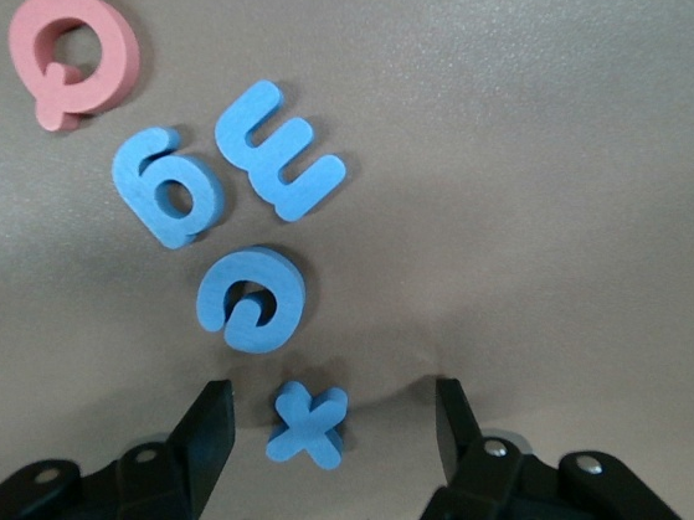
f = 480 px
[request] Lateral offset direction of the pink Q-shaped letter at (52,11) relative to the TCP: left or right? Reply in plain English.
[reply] Should be left.
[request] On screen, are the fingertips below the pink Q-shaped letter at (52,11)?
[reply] Yes.
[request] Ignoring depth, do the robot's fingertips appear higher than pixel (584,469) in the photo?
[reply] Yes.
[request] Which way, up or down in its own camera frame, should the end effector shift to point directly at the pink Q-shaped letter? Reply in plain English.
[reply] Up, toward the pink Q-shaped letter.
